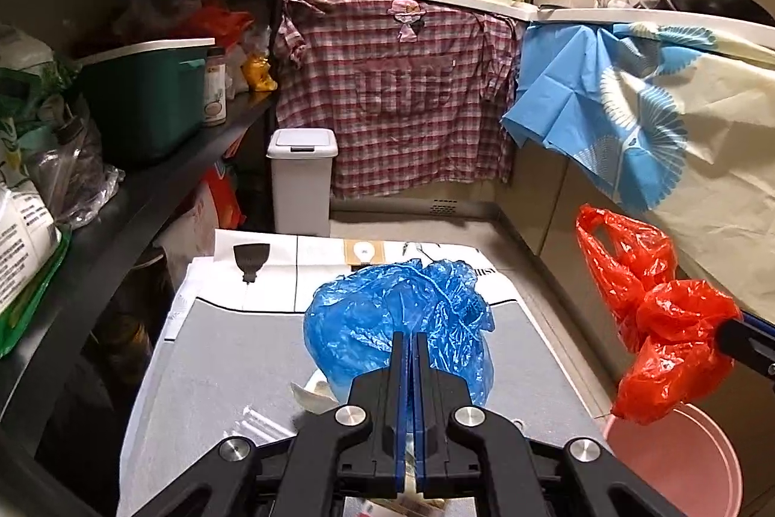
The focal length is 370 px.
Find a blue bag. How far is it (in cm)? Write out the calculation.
Pixel: (355, 313)
Endpoints: (303, 327), (480, 332)
Span in the image = sqrt((480 - 303)^2 + (332 - 327)^2) = 177 px
Physical span: about 7.2 cm
Depth = focal length * physical span / span in the image = 370 * 7.2 / 177 = 15.1 cm
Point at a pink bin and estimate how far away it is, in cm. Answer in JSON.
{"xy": [682, 454], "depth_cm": 38.7}
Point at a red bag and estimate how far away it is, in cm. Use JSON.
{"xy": [666, 318], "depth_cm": 16.0}
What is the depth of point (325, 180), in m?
1.011
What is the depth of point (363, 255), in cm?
52.3
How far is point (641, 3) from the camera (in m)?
0.752
